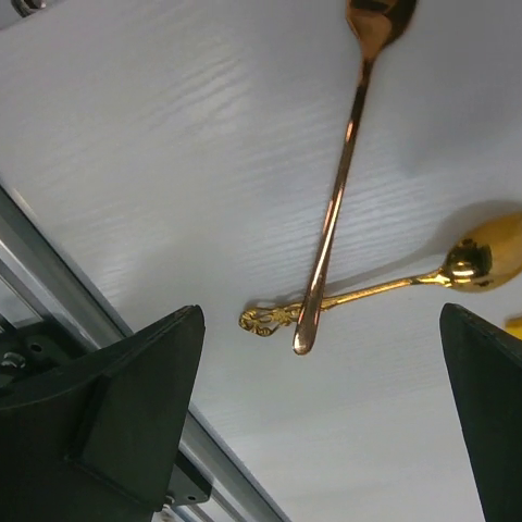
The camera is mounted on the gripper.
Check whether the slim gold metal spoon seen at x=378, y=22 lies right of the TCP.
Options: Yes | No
Yes
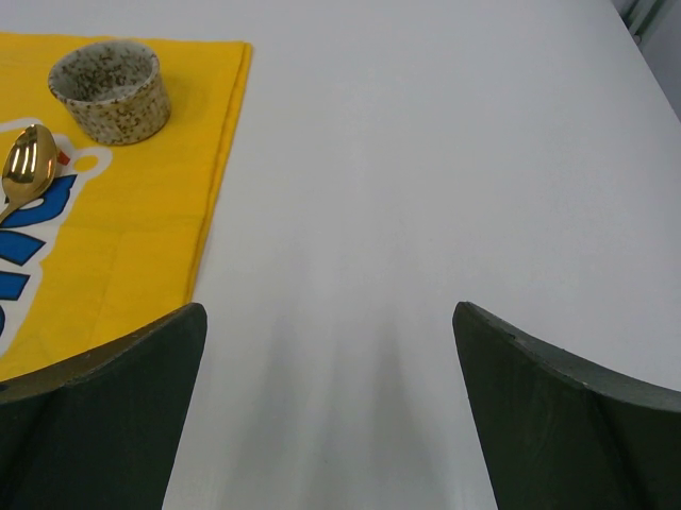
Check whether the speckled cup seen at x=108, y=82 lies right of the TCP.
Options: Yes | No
No
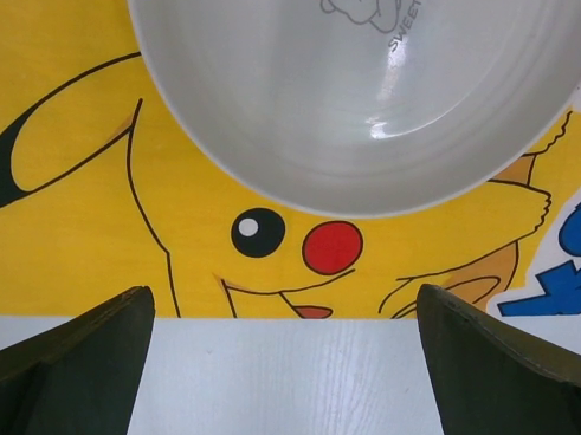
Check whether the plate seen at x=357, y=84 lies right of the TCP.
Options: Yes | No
Yes
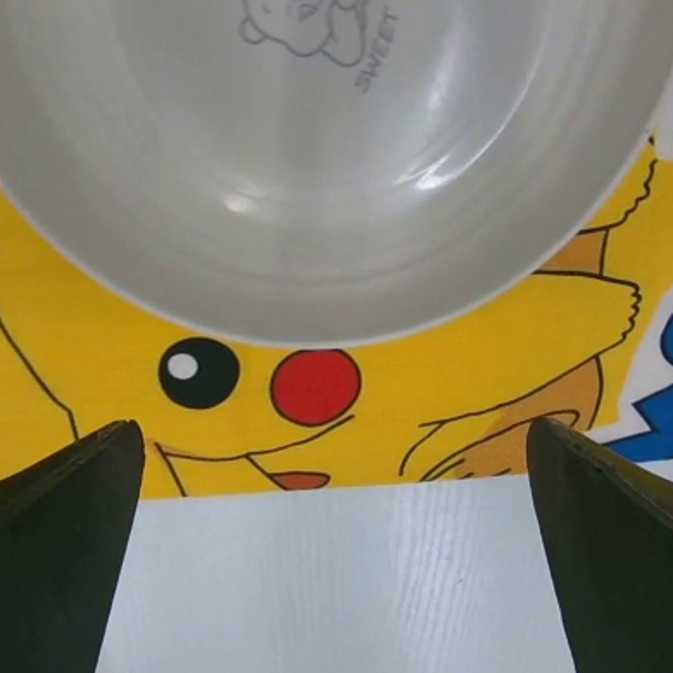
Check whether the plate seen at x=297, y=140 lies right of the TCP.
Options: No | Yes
No
